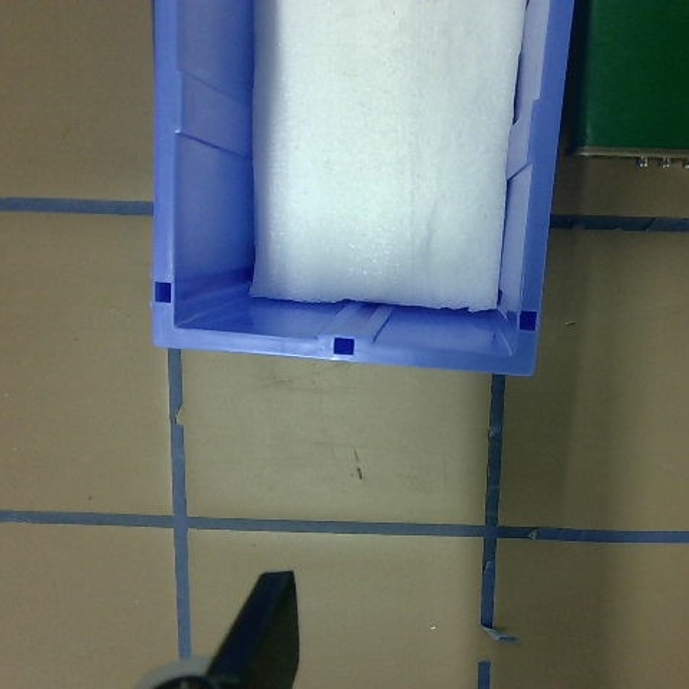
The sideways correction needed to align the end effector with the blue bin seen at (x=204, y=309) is 15.2 cm to the left.
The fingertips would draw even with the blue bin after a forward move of 23.0 cm.
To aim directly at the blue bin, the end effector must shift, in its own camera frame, up.
